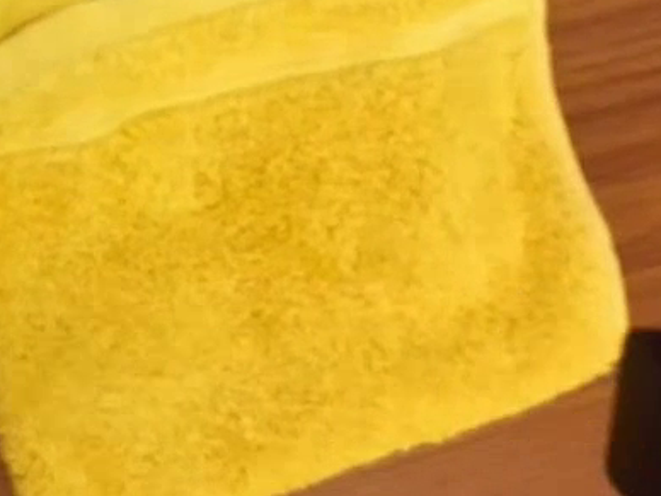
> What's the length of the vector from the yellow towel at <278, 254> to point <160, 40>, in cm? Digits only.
7
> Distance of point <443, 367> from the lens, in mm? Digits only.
374
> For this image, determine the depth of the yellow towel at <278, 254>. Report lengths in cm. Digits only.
35
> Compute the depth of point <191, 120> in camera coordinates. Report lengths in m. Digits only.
0.33
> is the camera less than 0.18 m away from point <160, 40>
nope
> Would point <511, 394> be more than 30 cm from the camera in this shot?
yep
